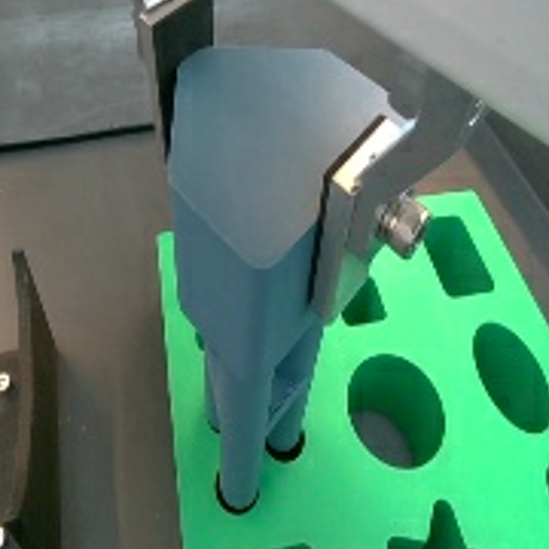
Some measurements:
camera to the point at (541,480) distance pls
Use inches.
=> approximately 9.9 in
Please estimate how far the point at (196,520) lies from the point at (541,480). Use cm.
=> approximately 17.6 cm
